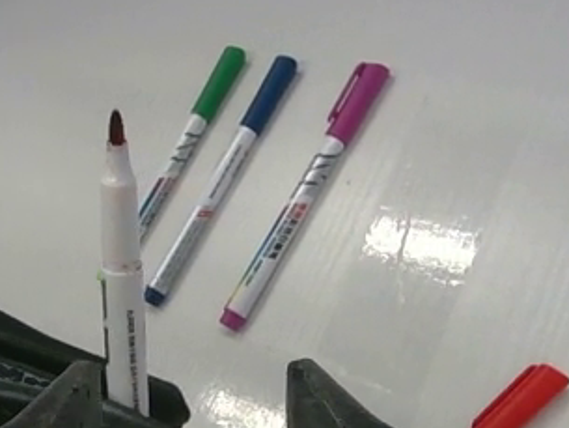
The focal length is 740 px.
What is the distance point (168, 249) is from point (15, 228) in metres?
0.12

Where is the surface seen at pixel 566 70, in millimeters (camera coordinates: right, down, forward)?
(115, -58, 325)

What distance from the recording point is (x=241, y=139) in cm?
37.0

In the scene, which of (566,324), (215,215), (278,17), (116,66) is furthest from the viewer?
(116,66)

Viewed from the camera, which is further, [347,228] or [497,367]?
[347,228]

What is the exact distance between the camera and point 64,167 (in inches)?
16.88

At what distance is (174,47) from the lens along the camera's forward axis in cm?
43.3

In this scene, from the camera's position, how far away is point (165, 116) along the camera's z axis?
1.347 feet

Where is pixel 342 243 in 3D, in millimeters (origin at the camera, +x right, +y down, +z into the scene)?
(25, 14, 330)

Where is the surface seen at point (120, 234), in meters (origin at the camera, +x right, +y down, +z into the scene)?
(-0.036, 0.005, 0.160)

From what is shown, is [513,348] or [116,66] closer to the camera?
[513,348]

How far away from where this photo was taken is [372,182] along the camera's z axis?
33.8cm

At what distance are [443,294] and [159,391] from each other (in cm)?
15.1

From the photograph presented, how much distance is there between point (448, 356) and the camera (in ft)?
0.95

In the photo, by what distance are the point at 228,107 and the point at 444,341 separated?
173 mm

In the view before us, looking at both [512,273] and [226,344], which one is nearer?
[512,273]

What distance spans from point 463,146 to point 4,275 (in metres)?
0.26

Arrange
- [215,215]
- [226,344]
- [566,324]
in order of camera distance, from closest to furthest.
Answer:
[566,324] < [226,344] < [215,215]

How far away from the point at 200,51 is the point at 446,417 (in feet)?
0.81

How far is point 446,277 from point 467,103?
0.08 meters

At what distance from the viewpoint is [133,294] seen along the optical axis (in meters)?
0.17

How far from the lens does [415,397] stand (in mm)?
286

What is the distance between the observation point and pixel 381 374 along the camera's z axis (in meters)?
0.30
